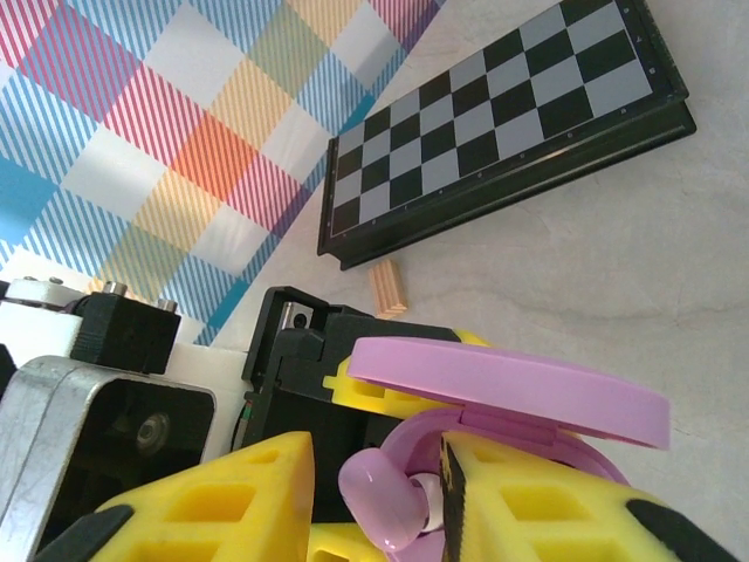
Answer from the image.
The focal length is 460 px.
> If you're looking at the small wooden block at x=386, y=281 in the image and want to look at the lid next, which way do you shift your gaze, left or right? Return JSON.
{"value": "right"}
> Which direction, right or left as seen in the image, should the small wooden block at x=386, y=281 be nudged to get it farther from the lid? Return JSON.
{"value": "left"}
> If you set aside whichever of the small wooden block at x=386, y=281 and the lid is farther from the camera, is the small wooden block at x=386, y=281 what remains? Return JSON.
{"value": "no"}
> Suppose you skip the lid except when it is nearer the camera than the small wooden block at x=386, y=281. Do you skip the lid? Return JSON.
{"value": "no"}
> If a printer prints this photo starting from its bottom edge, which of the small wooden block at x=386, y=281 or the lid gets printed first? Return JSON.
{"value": "the lid"}
